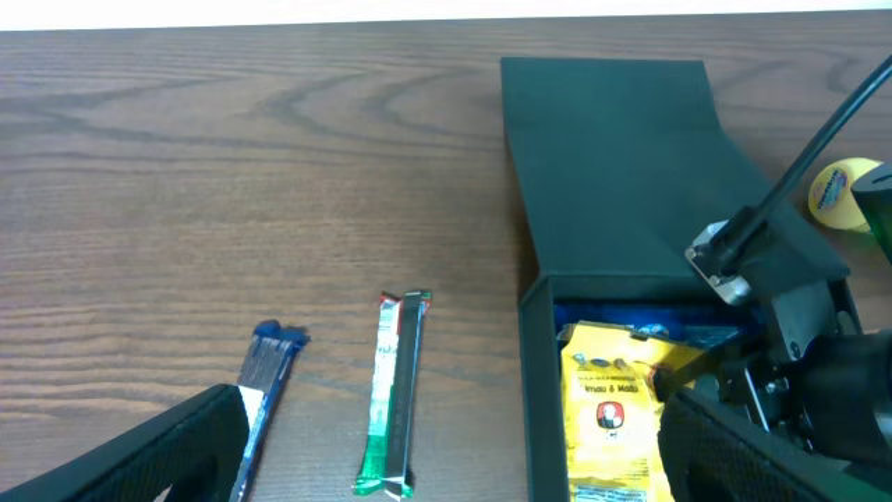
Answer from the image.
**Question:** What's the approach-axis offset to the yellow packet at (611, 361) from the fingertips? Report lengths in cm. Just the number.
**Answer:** 17.1

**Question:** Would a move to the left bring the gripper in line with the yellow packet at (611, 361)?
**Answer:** No.

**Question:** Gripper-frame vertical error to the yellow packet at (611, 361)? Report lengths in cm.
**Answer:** down 12.9

